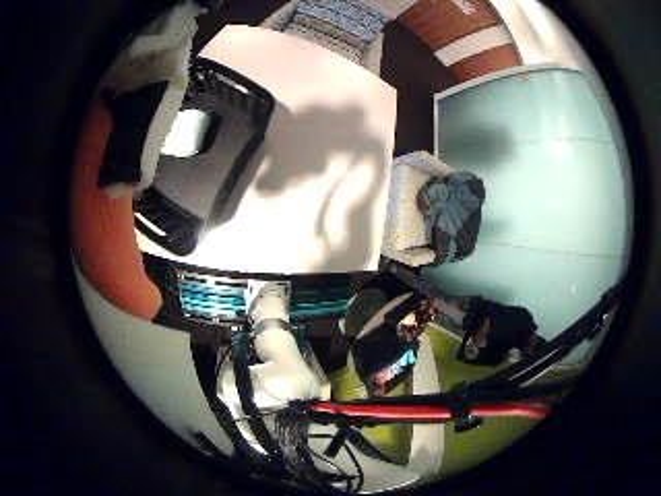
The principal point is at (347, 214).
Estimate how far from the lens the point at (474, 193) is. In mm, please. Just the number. 1058
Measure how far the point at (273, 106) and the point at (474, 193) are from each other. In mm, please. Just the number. 1428
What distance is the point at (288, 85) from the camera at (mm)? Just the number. 371
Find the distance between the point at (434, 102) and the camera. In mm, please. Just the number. 2103
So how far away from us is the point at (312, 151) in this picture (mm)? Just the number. 428
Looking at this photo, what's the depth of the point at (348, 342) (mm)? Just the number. 1386
